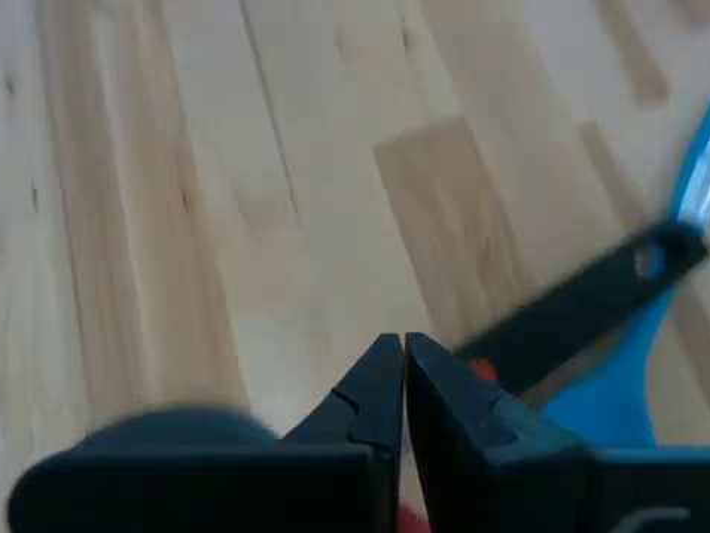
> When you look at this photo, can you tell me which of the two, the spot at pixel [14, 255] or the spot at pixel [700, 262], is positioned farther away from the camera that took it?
the spot at pixel [14, 255]
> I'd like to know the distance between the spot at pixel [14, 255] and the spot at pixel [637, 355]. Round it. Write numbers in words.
thirty centimetres
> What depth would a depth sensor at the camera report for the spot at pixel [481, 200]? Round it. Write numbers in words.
twenty-two centimetres
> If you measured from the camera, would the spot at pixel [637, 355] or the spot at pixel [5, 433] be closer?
the spot at pixel [637, 355]
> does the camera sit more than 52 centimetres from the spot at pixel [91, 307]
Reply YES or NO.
NO
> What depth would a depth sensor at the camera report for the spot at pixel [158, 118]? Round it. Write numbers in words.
twenty-six centimetres
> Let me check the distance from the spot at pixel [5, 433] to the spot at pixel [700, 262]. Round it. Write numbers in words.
thirty-one centimetres
